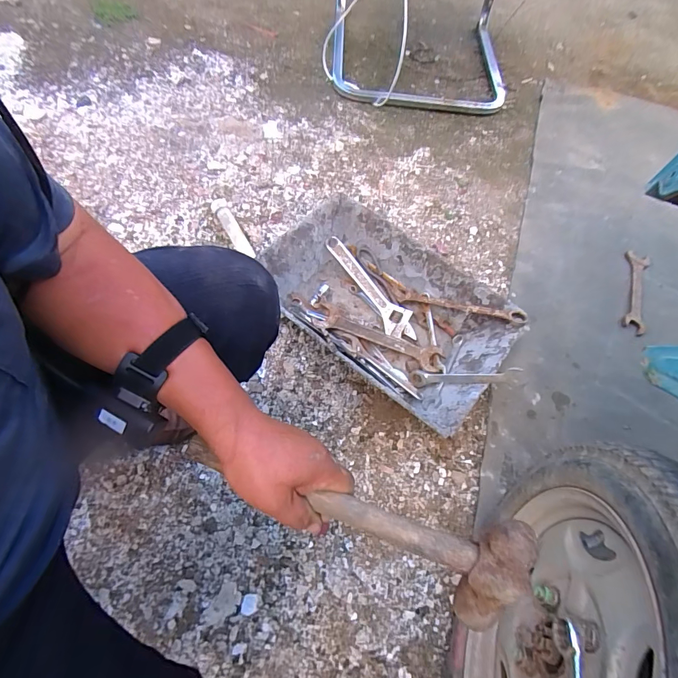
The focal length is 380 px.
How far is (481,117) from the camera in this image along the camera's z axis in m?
1.124

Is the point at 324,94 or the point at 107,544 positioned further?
the point at 324,94

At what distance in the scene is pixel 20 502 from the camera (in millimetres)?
273

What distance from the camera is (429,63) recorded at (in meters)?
1.242

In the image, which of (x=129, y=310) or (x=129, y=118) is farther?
(x=129, y=118)

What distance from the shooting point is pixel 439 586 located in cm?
60.9

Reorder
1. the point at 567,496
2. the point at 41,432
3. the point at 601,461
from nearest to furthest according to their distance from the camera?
the point at 41,432 < the point at 601,461 < the point at 567,496

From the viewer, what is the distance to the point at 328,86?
1195mm

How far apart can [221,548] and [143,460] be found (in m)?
0.204

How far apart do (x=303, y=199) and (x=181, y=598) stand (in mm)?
854

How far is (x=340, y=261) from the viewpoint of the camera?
830 millimetres

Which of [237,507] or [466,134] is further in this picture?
[466,134]

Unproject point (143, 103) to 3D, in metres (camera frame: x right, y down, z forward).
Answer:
(-0.561, -0.675, 1.101)

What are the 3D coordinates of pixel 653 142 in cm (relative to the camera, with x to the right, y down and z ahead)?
(87.0, -54.2, 106.1)

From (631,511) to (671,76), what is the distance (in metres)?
1.572

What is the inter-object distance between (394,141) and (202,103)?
1.872 feet

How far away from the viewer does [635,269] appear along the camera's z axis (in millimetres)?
913

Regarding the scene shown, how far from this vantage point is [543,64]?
4.098ft

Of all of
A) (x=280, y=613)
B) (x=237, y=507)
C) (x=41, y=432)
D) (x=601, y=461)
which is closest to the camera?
(x=41, y=432)

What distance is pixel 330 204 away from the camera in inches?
32.35

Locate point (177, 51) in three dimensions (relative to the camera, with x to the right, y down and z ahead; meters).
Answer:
(-0.514, -0.917, 1.225)

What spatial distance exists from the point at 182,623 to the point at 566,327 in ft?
2.937

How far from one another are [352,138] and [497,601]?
1.095m
